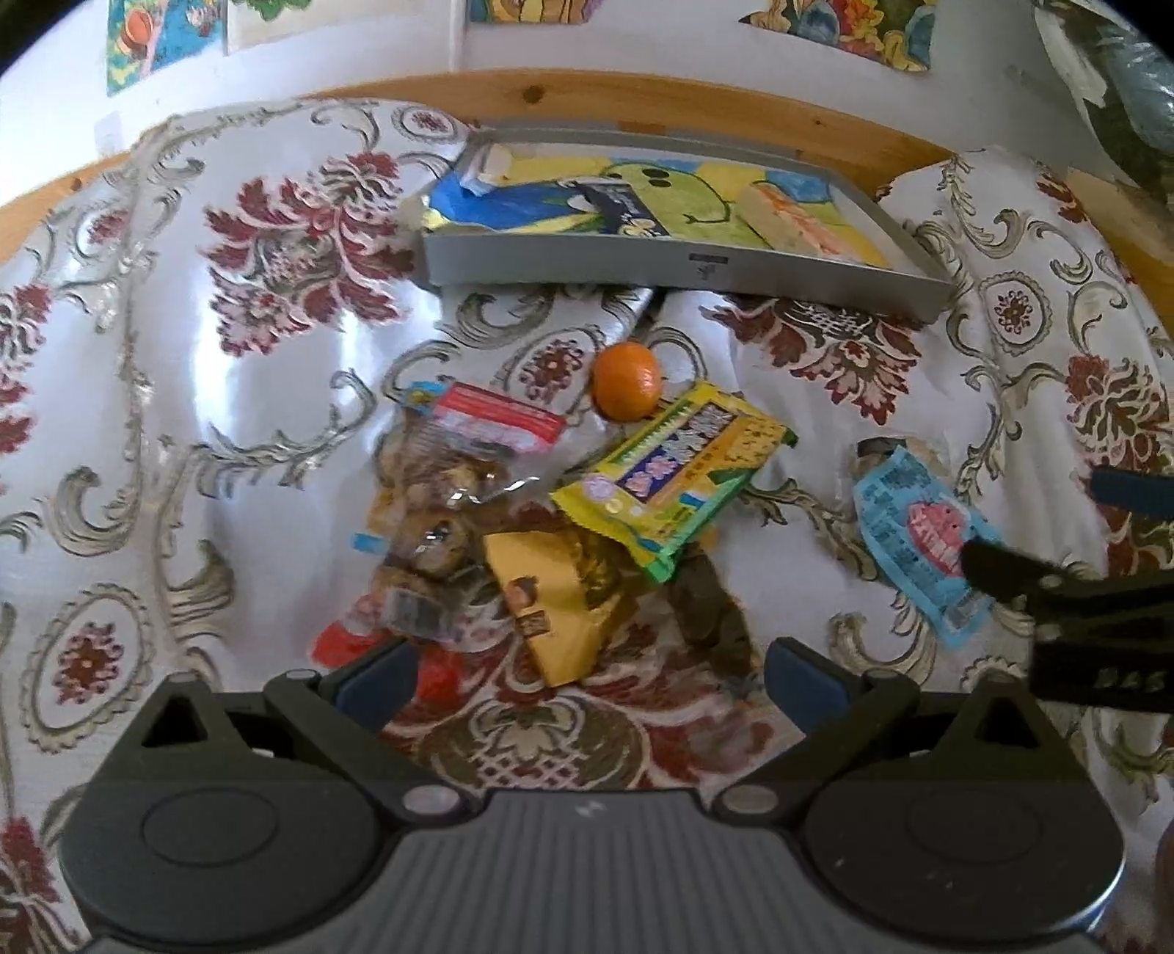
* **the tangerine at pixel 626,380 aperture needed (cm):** 3.5
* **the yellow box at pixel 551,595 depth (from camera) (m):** 0.197
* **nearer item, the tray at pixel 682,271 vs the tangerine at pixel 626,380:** tangerine
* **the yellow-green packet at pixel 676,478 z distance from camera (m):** 0.220
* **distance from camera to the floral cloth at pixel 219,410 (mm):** 216
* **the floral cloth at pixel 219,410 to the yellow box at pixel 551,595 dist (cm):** 18.4
